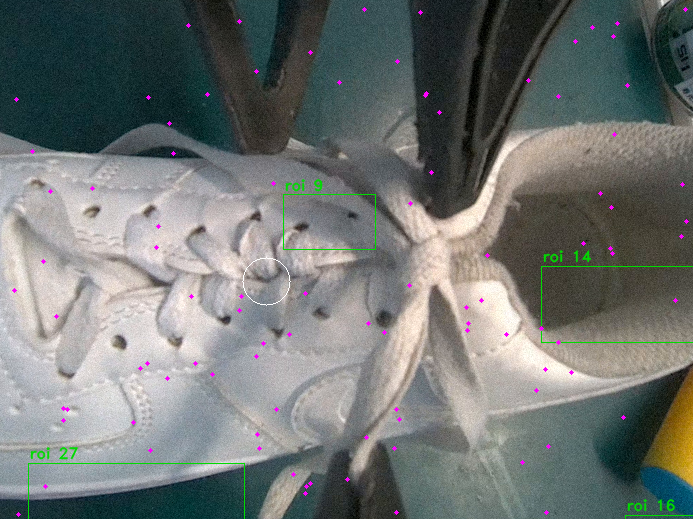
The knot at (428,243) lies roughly 4.4 cm from the fingertips.
